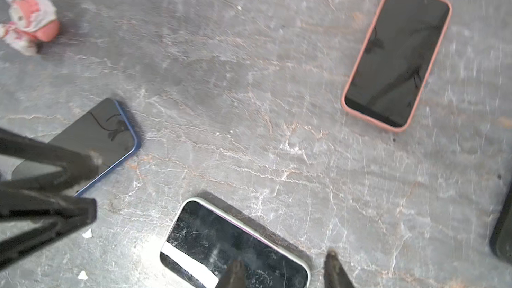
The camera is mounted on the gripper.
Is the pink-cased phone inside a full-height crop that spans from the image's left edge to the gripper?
no
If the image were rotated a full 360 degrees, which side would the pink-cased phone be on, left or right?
right
